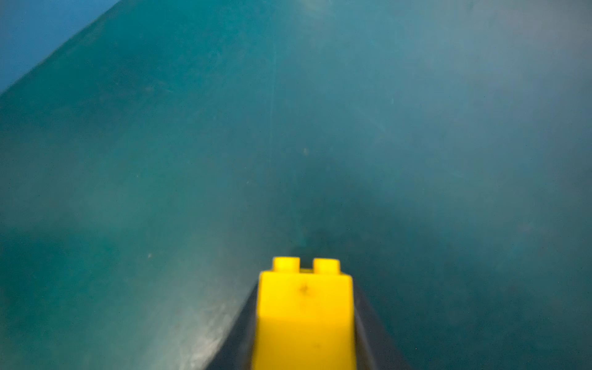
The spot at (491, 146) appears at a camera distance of 11.3cm.
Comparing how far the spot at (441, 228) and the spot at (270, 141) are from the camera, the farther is the spot at (270, 141).
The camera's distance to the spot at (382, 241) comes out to 10.3cm.
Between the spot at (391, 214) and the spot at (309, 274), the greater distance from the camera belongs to the spot at (391, 214).
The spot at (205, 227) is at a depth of 11.4cm.
